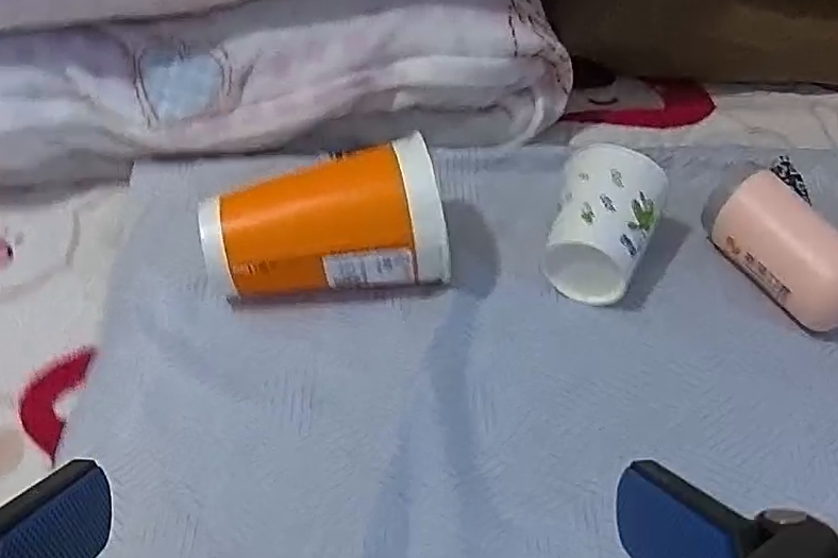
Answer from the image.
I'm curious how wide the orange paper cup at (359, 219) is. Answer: 7.1 cm
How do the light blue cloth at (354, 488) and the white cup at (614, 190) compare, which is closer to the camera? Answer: the light blue cloth
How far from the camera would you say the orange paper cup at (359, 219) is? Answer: 43.7 cm
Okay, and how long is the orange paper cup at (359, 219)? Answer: 13.6 cm
